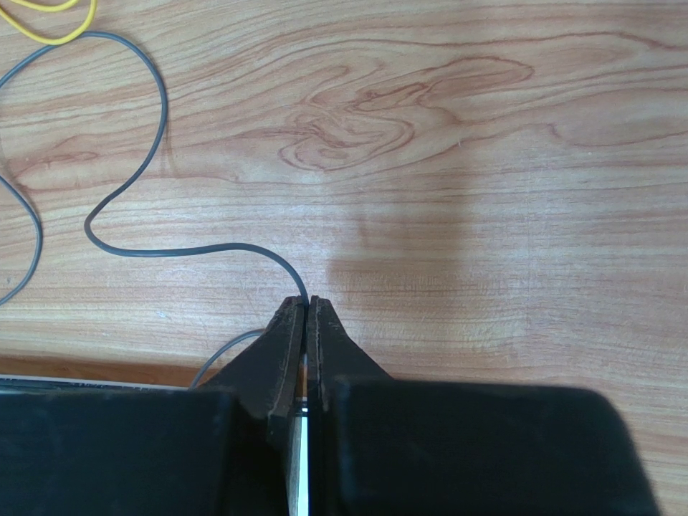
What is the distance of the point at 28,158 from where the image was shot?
0.611 feet

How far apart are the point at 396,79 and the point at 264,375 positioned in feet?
0.349

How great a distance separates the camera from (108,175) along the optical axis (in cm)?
17.9

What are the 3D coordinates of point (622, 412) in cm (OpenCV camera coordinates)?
(9.1, 5.1, 15.9)

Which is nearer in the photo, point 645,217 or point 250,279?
point 645,217

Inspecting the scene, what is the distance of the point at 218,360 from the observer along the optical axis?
7.46 inches

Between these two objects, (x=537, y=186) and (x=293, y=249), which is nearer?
(x=537, y=186)

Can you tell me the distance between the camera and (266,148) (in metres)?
0.163

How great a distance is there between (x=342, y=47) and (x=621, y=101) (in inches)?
3.29

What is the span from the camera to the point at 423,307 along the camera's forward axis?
0.165m

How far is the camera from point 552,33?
13.7 centimetres

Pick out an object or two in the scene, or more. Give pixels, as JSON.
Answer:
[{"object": "dark grey cable", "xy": [122, 252]}]

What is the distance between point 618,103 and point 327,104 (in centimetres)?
8.6

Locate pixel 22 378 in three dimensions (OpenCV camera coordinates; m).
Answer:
(-0.148, 0.055, 0.200)

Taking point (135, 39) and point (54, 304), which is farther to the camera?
point (54, 304)

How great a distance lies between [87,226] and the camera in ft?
0.615

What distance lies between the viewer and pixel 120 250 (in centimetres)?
18.7
